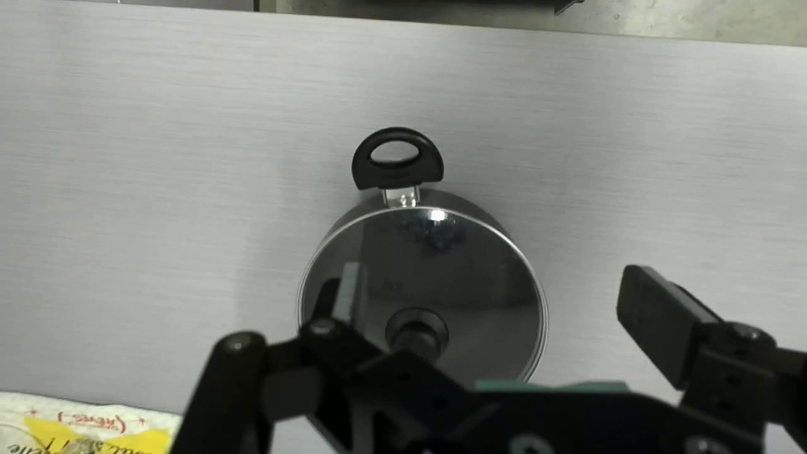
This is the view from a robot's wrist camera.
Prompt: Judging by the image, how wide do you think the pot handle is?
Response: approximately 5.4 cm

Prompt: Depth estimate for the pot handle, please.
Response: approximately 41.4 cm

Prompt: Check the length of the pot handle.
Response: approximately 7.8 cm

